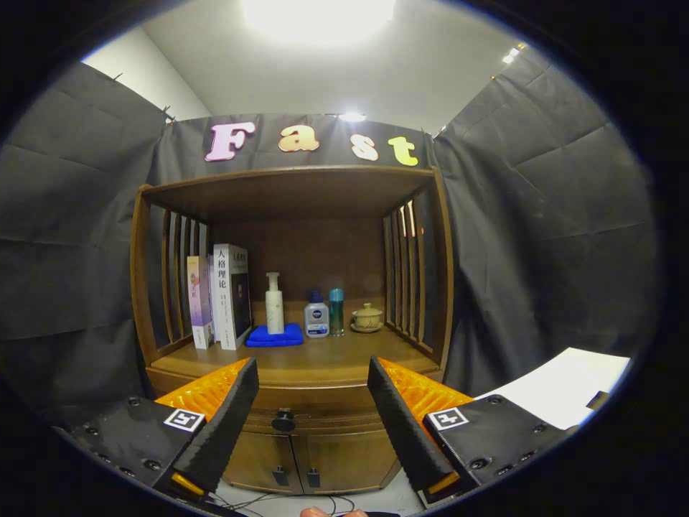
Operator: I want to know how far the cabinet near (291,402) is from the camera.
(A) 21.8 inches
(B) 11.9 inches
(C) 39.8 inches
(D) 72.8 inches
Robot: B
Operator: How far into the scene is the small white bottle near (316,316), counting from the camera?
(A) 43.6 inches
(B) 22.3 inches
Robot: B
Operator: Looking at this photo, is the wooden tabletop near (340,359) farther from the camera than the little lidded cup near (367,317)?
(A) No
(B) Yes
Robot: A
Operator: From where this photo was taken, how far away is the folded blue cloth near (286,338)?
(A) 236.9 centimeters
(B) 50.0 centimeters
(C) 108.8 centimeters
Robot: B
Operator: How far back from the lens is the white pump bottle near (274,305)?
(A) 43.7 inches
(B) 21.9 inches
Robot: B
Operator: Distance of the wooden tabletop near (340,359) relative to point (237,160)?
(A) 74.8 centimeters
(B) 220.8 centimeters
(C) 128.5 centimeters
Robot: C
